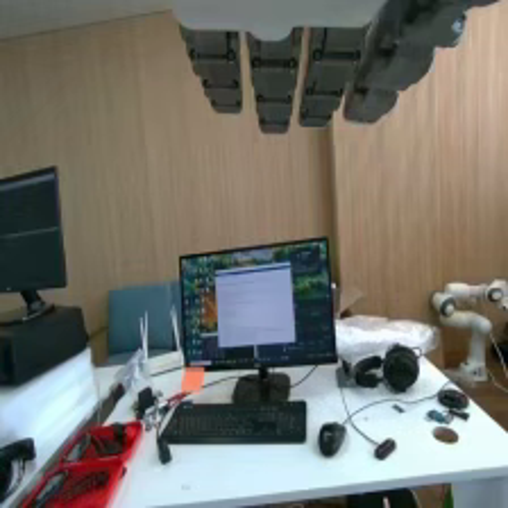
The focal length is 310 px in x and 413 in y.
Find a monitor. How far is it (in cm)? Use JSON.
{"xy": [264, 307], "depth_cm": 109.6}
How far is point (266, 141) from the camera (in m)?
2.627
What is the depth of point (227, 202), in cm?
266.9
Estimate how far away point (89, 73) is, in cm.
260.0
